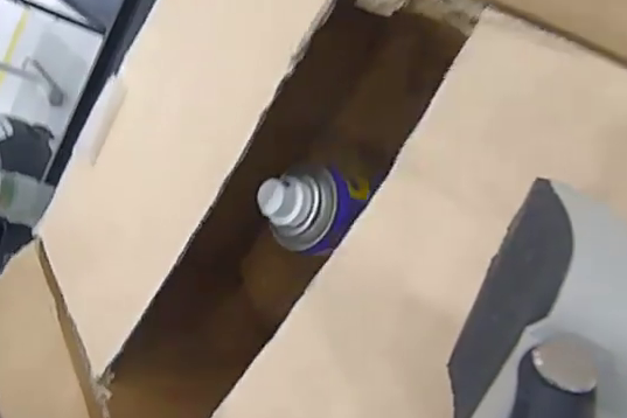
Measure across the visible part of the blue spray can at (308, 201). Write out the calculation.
Real size ≈ 4.5 cm
Edge pixels: (280, 244), (333, 165)
Size in pixels = √((333 − 280)² + (244 − 165)²) = 95 px
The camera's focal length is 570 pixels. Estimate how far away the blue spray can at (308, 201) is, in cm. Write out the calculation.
Depth = focal length × real size / size in pixels = 570 × 4.5 / 95 = 27.0 cm
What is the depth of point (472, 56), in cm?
15.3
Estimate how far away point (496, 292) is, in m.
0.090
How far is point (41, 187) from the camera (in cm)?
105.1
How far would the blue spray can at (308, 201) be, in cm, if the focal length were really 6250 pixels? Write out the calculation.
Depth = focal length × real size / size in pixels = 6250 × 4.5 / 95 = 296.1 cm
